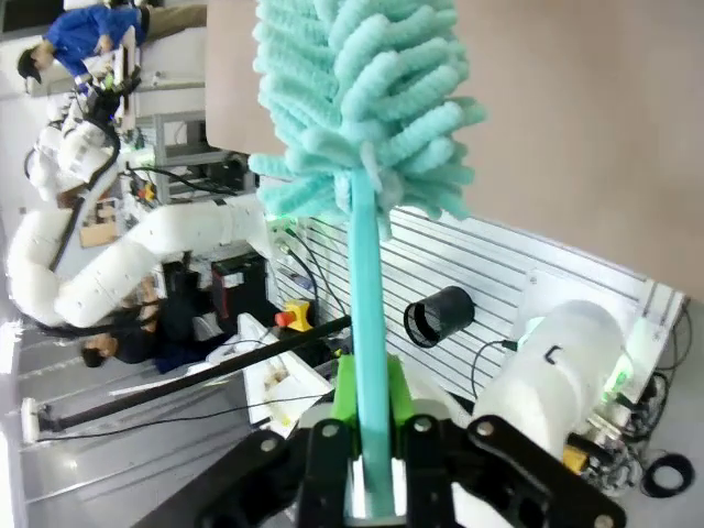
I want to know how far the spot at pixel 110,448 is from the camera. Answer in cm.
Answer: 282.7 centimetres
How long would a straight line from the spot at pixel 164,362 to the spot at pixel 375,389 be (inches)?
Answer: 117.7 inches
